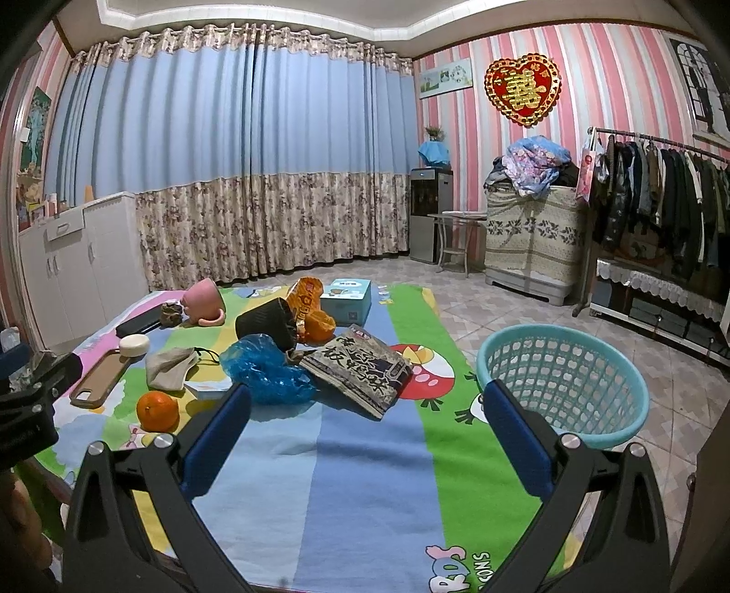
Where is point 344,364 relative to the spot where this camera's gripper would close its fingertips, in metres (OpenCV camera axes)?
(-0.023, 0.032, 0.159)

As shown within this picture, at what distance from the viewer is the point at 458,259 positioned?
2.719 metres

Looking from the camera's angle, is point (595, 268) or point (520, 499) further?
point (595, 268)

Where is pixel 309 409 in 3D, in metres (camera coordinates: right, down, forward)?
(-0.057, 0.111, 0.264)

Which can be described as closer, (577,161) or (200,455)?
(200,455)

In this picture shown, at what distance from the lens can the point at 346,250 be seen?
9.619 ft

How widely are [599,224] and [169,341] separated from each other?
2.402 meters

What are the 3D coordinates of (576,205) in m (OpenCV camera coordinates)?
(1.435, -0.638, 1.447)

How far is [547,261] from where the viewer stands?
1.713 m

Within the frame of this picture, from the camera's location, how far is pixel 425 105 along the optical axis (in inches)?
107.00

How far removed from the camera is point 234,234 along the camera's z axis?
2231 millimetres

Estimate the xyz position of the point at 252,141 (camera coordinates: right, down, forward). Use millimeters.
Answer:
(-1001, -1385, 2042)

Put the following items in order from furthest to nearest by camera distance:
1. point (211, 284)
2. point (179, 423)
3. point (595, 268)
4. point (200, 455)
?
1. point (595, 268)
2. point (211, 284)
3. point (179, 423)
4. point (200, 455)

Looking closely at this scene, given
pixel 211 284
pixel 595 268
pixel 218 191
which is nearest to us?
pixel 211 284

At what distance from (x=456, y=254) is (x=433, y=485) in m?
2.695

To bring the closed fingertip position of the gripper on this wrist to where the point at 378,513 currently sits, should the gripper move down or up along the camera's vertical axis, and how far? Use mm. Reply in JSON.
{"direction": "down", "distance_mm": 114}

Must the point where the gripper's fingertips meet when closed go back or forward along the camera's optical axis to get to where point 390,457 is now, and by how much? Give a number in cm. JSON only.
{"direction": "forward", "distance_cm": 7.5}

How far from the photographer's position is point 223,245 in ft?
7.219

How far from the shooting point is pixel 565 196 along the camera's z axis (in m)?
1.481

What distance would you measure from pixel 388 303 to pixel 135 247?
74.97 inches

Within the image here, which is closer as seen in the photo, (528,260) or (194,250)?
(528,260)

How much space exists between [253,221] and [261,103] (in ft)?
3.701

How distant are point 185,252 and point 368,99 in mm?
2400

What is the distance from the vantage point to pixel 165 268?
1.928 m

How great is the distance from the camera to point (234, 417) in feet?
0.289

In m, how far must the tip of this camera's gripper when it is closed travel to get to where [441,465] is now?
0.131

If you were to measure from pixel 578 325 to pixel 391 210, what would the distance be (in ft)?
7.431
